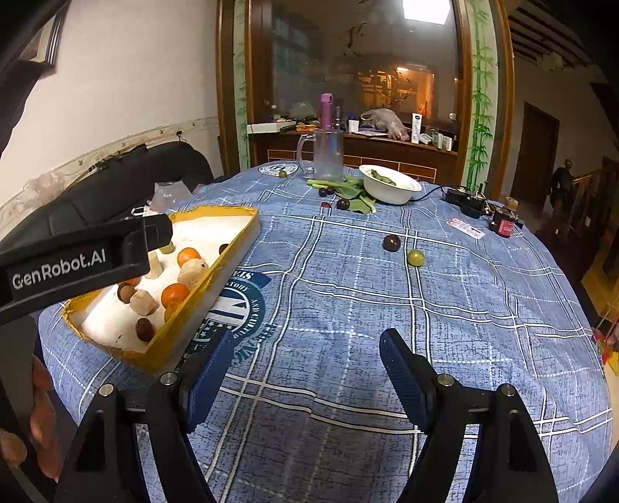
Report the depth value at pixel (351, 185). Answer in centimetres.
approx. 56.3 cm
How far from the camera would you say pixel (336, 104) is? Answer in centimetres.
approx. 116.5 cm
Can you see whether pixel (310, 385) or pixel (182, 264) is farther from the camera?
pixel (182, 264)
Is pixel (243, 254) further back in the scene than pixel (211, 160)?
no
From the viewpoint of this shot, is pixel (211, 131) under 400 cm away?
yes
